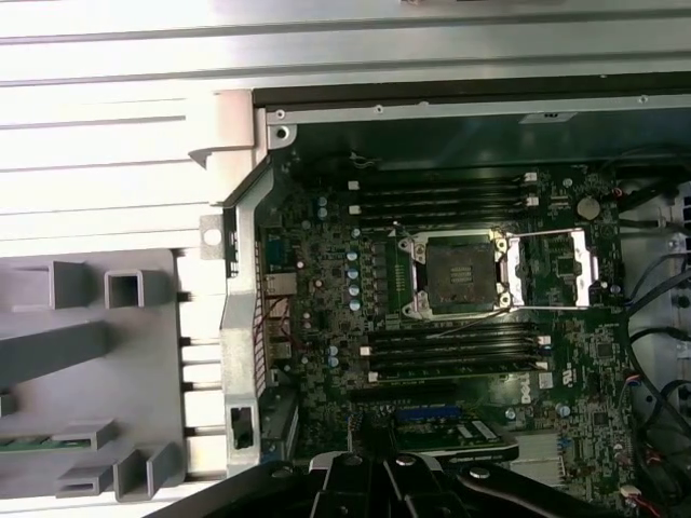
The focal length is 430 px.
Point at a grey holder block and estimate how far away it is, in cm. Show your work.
Position in the image: (145, 469)
Edge pixels: (113, 478), (180, 468)
Span in the image = sqrt((180 - 113)^2 + (478 - 468)^2) = 68 px
True span: about 5.4 cm
Depth = focal length * true span / span in the image = 430 * 5.4 / 68 = 34.1 cm
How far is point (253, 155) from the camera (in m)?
0.214
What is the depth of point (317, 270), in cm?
36.1
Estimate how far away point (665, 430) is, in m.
0.360
